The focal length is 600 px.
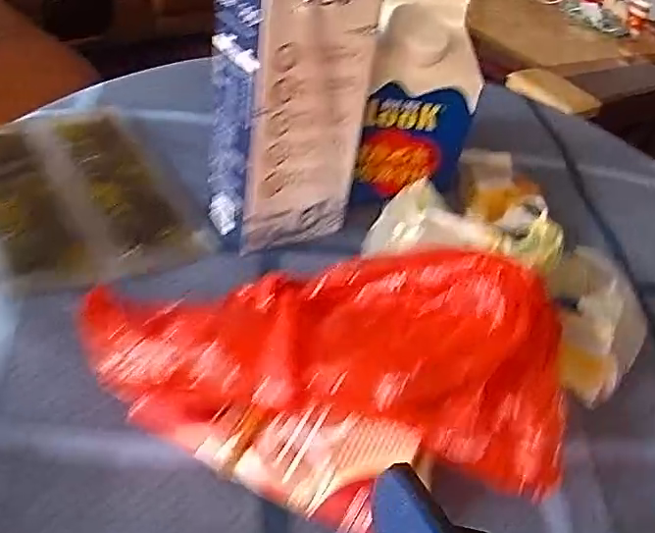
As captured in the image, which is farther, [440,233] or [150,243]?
[150,243]

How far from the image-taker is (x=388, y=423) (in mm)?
179

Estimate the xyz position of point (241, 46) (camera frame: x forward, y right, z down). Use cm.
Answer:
(21.3, -2.8, -8.1)

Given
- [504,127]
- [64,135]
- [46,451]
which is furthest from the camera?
[504,127]

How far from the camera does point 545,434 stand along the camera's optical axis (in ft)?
0.555

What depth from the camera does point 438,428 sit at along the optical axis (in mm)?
170

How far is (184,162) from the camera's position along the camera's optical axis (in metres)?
0.300

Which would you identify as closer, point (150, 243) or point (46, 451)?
point (46, 451)

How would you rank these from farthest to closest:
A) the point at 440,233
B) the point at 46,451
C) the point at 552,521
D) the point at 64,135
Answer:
the point at 64,135, the point at 440,233, the point at 552,521, the point at 46,451

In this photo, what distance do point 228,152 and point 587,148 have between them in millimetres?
291

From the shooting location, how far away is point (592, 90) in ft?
3.572

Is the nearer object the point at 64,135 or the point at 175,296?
the point at 175,296

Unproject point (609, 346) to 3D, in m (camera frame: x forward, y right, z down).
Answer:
(0.228, 0.117, 0.029)

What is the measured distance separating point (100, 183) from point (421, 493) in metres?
0.218

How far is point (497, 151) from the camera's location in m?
0.374

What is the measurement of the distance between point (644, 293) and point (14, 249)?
1.051ft

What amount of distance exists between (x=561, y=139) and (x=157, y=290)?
31.4cm

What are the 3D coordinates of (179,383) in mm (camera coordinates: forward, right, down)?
(170, -42, 34)

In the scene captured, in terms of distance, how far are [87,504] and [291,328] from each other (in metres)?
0.081

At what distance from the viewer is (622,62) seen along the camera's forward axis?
4.437 feet

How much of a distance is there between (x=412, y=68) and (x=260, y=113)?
85 millimetres

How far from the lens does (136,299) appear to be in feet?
0.745

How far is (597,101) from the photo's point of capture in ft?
3.408
